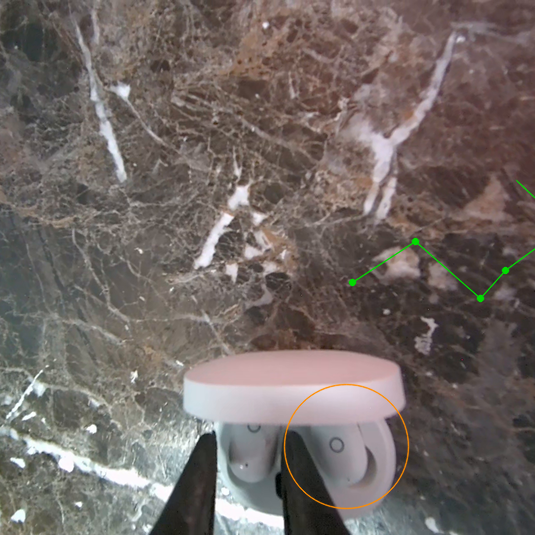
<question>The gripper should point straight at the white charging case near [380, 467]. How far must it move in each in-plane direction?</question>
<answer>Right 42 millimeters; down 3 millimeters</answer>
